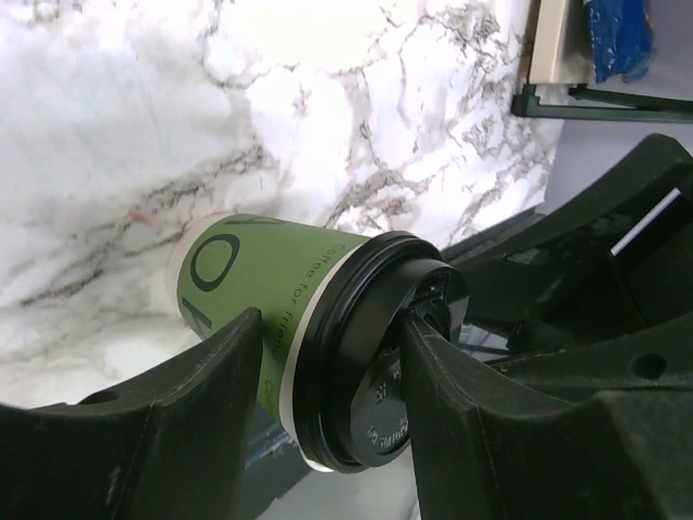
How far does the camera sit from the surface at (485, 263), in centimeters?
Around 18.3 cm.

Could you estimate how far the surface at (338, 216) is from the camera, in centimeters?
29.0 cm, roughly.

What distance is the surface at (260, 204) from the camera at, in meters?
0.234 m or so.

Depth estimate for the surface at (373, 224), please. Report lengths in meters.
The surface at (373, 224) sits about 0.326 m away.

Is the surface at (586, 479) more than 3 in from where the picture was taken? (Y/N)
N.

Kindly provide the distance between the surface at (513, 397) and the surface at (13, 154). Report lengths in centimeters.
About 17.0 cm.

